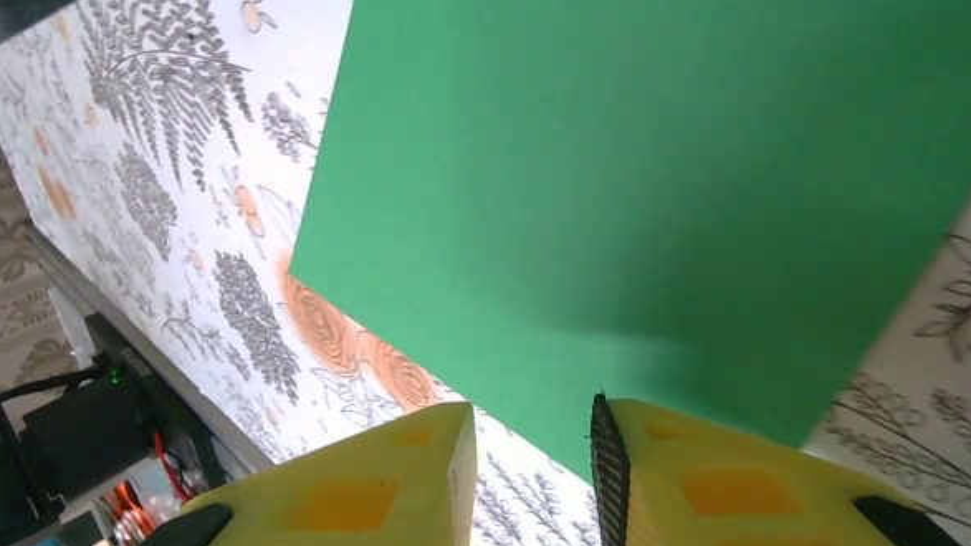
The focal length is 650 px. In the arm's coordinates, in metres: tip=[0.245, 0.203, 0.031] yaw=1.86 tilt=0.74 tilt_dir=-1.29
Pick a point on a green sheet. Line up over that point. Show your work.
Green sheet: pixel (697, 50)
Where the gripper would land: (628, 350)
Error right in the image ≈ 0.008 m
Error up in the image ≈ 0.052 m
Image right, in the arm's axes = (cos(yaw), sin(yaw)) = (cos(1.86), sin(1.86)) = (-0.285, 0.958)
Image up, in the arm's axes = (-sin(yaw), cos(yaw)) = (-0.958, -0.285)
Move = error right * image right + error up * image up = 0.008 * (-0.285, 0.958) + 0.052 * (-0.958, -0.285) = (-0.052, -0.007) m
New position = tip + move = (0.245, 0.203) + (-0.052, -0.007) = (0.193, 0.196) m
Length of the move = sqrt((-0.052)^2 + (-0.007)^2) = 0.052 m
Lined up to begin with (within 0.02 m)? 0.052 >= 0.02, so no
